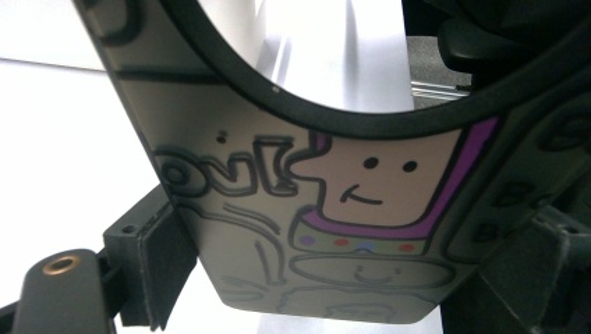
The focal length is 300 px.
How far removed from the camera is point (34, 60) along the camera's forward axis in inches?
10.37

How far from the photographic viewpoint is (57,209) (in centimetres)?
19.4

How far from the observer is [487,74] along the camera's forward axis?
0.314m

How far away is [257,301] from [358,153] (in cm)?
8.3

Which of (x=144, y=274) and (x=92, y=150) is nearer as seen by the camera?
(x=144, y=274)

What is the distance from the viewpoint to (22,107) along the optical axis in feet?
0.791

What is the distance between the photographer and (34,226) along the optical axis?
0.187 metres

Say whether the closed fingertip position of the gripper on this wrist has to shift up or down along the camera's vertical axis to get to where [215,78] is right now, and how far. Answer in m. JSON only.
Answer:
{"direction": "up", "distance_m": 0.019}

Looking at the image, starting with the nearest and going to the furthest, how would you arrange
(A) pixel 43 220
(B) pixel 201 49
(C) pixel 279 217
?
(B) pixel 201 49 → (C) pixel 279 217 → (A) pixel 43 220

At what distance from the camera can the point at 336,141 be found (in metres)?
0.044

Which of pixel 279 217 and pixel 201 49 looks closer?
pixel 201 49

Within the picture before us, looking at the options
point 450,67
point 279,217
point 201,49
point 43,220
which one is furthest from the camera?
point 450,67

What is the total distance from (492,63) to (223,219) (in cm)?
33.8

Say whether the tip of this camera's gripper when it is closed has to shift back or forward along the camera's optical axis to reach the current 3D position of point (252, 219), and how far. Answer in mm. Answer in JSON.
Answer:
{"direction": "back", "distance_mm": 50}

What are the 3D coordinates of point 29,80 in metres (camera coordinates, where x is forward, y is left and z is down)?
(0.259, 0.230, -0.076)

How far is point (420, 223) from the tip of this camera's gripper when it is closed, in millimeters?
57

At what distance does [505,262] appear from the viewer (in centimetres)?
6.8

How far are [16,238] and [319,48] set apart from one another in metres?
0.276

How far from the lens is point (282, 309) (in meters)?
0.113

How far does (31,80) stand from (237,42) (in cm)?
18.7

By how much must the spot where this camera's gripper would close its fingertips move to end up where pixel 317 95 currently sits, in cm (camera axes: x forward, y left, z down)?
(14.7, -0.9, -6.9)

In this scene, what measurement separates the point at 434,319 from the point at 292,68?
0.223 meters

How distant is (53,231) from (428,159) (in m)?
0.224

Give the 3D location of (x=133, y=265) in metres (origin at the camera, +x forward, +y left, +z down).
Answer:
(0.062, 0.034, 0.020)

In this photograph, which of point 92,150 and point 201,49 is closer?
point 201,49

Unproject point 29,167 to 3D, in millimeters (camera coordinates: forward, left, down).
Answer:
(210, 186, 0)

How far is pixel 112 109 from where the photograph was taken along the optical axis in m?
0.245
